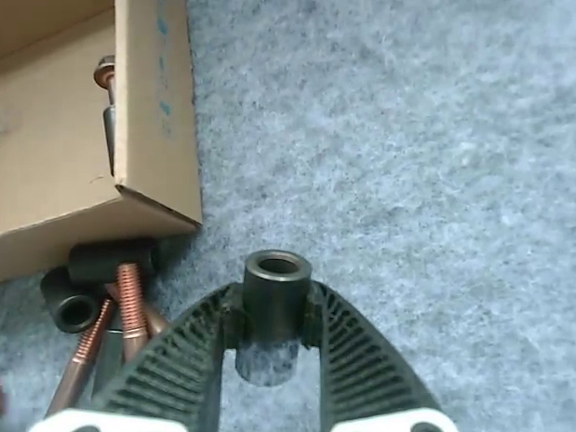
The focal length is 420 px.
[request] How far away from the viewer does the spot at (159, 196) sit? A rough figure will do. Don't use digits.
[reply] sixteen centimetres
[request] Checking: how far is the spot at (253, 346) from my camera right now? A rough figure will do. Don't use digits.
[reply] twelve centimetres
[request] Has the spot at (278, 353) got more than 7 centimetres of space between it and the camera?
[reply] yes
